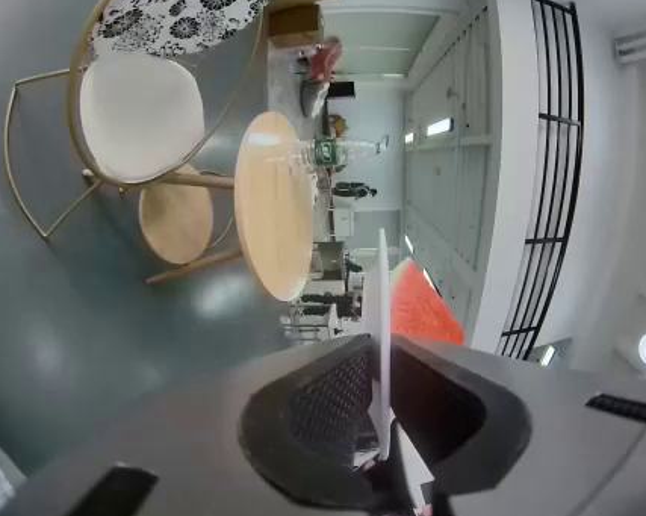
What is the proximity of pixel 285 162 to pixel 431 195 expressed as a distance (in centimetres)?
439.8

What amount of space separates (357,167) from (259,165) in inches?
229.90

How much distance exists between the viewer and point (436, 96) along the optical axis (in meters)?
3.39

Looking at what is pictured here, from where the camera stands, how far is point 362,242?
20.980 feet

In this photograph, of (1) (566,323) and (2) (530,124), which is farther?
(1) (566,323)

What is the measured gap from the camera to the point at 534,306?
7.796 ft

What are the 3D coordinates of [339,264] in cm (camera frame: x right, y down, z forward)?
(34.1, 13.2, 483.8)

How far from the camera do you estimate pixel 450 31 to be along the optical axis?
2119mm

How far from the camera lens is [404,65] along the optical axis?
13.019ft

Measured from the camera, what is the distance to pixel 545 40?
100.5 cm

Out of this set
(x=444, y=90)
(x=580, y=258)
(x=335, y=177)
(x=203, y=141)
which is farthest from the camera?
(x=335, y=177)

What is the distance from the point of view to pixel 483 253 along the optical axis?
2.16 metres

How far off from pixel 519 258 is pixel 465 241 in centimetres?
101.9

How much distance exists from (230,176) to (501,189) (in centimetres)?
243.9

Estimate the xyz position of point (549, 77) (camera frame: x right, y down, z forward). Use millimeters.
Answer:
(2343, -1913, 1192)

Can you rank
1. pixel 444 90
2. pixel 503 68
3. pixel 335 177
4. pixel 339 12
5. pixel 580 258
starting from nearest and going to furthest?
pixel 503 68 → pixel 580 258 → pixel 339 12 → pixel 444 90 → pixel 335 177

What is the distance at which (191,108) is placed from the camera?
54.2 centimetres

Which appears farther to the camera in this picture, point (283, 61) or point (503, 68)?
point (283, 61)

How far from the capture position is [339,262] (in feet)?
15.86

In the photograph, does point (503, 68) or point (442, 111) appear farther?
point (442, 111)

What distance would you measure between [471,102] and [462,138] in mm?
576

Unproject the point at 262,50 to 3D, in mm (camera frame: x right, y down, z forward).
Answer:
(-842, -2313, 2045)

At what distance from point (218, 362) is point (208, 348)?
0.500 ft
